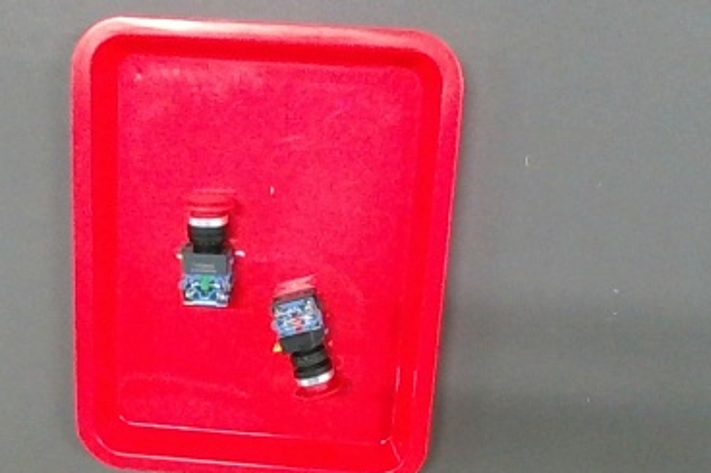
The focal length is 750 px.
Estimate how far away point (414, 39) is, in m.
0.499
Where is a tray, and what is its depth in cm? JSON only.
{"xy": [313, 130], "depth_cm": 53.5}
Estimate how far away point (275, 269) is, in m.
0.561
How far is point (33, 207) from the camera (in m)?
0.562
